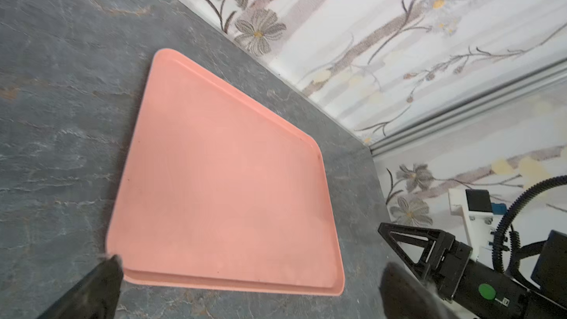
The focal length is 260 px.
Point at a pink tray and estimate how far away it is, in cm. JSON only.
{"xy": [222, 217], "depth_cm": 31.9}
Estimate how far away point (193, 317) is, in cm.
25.2
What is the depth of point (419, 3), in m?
0.528
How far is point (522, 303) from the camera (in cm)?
27.9
